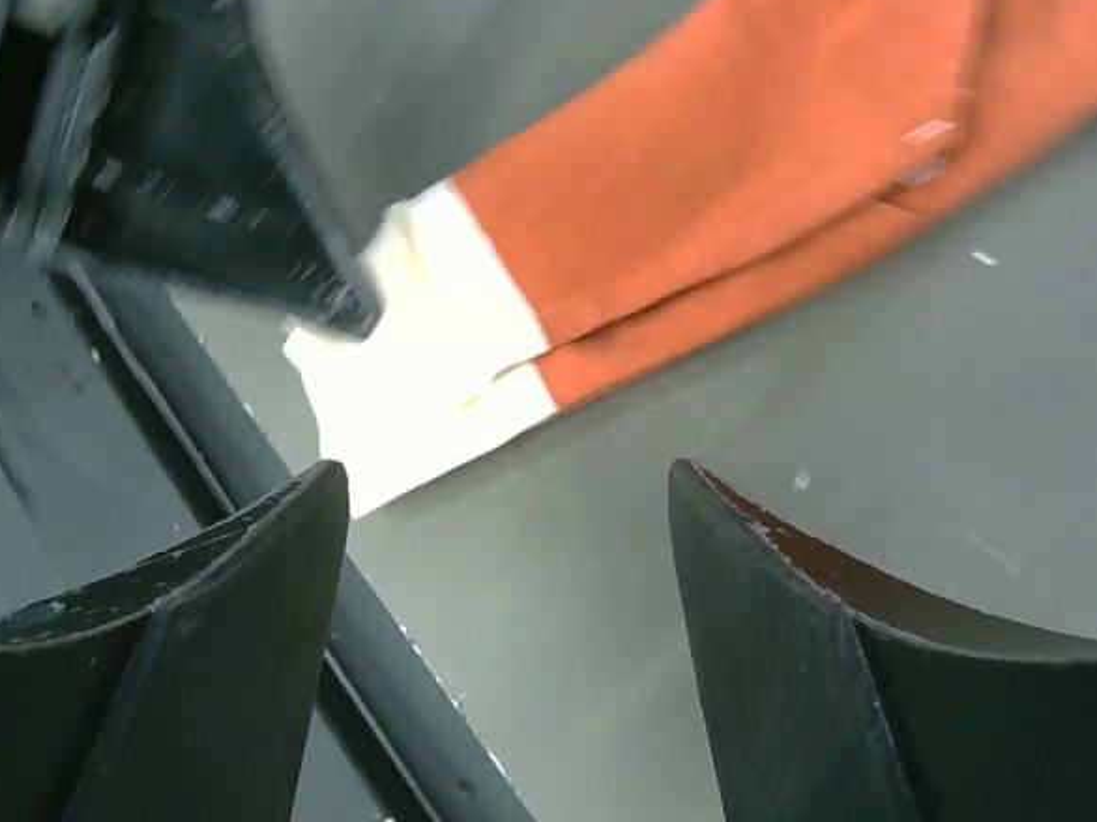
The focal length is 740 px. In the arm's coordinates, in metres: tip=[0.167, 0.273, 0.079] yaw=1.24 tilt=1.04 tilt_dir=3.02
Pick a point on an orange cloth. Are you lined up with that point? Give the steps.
Orange cloth: at (877, 68)
Spot straight below the gripper: (590, 477)
Gap right in the image ≈ 0.078 m
Gap up in the image ≈ 0.099 m
Image right, in the arm's axes = (cos(yaw), sin(yaw)) = (cos(1.24), sin(1.24)) = (0.325, 0.946)
Image up, in the arm's axes = (-sin(yaw), cos(yaw)) = (-0.946, 0.325)
Move = gap right * image right + gap up * image up = 0.078 * (0.325, 0.946) + 0.099 * (-0.946, 0.325) = (-0.068, 0.106) m
New position = tip + move = (0.167, 0.273) + (-0.068, 0.106) = (0.099, 0.379) m
Distance to move = sqrt((-0.068)^2 + 0.106^2) = 0.126 m
Lined up (within 0.02 m)? 0.126 >= 0.02, so no
